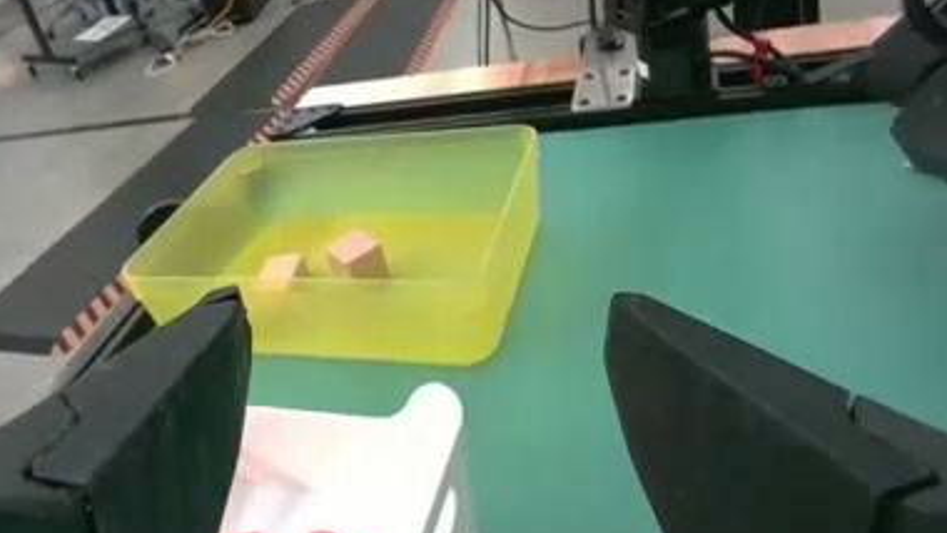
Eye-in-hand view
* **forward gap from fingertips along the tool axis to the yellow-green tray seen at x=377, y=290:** 31.9 cm
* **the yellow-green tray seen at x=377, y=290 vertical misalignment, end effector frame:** down: 16.0 cm
